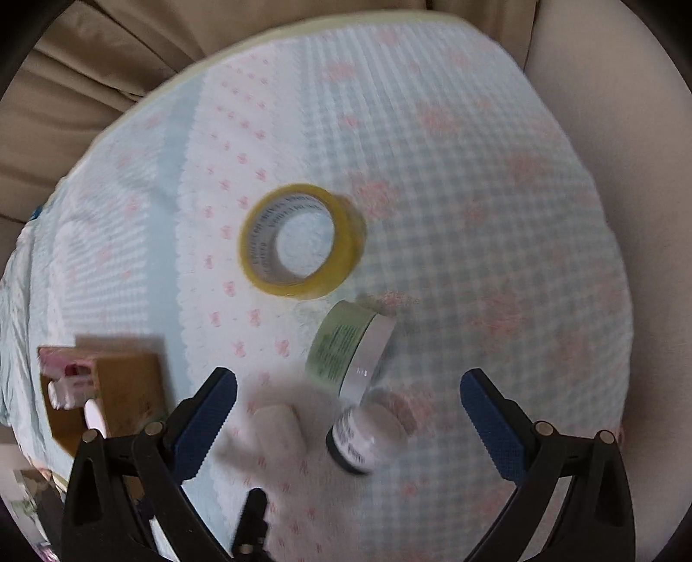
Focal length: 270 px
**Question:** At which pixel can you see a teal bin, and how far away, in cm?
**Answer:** no teal bin in this image

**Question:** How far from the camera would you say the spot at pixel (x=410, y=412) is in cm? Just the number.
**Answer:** 19.5

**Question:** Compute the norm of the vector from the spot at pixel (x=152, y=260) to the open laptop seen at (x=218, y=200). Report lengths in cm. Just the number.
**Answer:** no open laptop visible

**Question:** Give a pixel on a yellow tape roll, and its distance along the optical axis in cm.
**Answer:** (x=301, y=240), 22.9 centimetres

